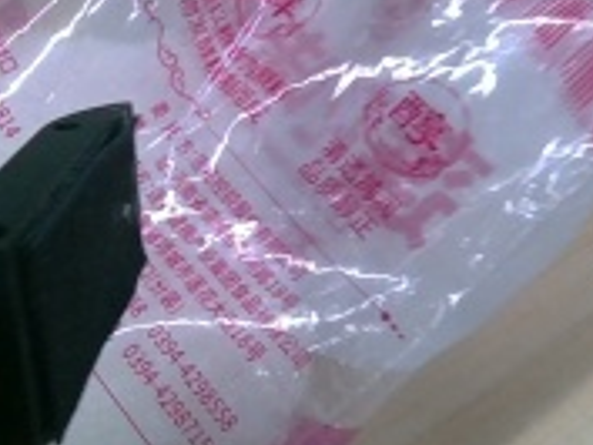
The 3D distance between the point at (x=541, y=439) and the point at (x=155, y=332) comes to 8 centimeters.
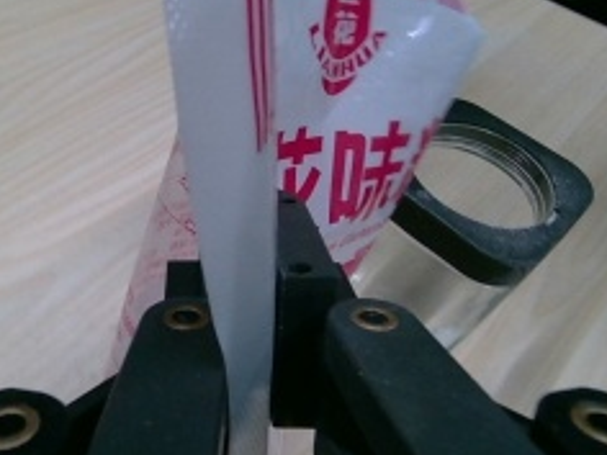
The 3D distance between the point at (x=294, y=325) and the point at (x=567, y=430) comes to 3 centimeters.
